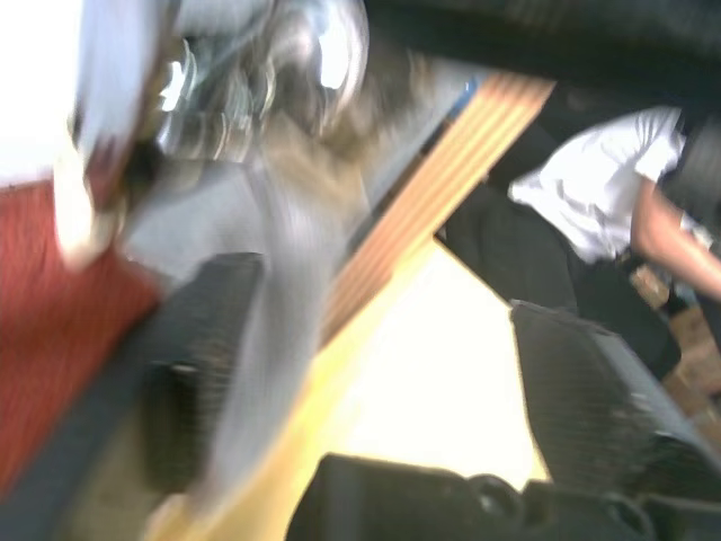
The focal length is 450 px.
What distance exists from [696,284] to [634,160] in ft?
0.88

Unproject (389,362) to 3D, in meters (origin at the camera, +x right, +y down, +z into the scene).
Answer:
(0.026, 0.088, 0.420)

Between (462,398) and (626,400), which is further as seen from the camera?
(462,398)

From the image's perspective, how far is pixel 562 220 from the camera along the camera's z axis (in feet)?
3.16

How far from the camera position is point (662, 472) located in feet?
0.20

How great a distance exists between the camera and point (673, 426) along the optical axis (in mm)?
62

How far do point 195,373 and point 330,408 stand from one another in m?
0.32

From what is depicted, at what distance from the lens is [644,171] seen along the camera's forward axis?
0.86 m

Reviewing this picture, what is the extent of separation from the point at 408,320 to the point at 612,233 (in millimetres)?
676

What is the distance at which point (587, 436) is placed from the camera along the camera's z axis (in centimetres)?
7.4

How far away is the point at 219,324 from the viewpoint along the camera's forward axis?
0.07 metres

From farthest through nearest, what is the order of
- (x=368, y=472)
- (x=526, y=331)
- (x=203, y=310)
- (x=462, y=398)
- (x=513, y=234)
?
(x=513, y=234) → (x=462, y=398) → (x=526, y=331) → (x=203, y=310) → (x=368, y=472)

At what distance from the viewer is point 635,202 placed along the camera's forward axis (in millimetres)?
877

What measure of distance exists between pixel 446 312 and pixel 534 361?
40.7 cm

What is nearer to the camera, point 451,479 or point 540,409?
point 451,479

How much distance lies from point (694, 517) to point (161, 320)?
3.12 inches

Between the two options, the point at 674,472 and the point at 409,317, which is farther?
the point at 409,317

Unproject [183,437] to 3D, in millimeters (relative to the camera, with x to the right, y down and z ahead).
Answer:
(-27, 25, 67)

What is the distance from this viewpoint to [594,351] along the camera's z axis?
3.05 inches

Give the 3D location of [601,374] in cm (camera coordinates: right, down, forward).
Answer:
(4.0, 1.7, 7.3)

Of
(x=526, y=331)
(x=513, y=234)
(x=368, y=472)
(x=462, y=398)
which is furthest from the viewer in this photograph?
(x=513, y=234)

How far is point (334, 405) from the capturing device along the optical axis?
36.8 cm
